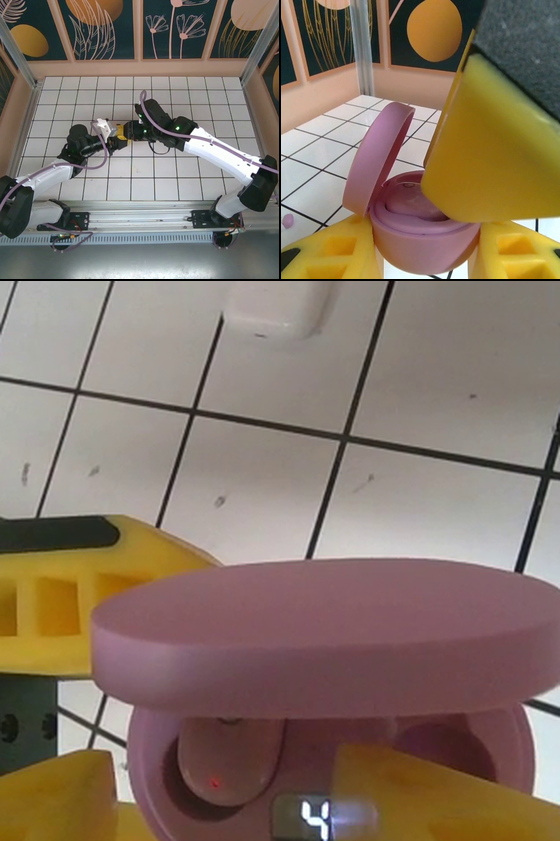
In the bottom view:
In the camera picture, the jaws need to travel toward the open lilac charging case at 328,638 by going up.
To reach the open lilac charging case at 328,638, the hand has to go right.
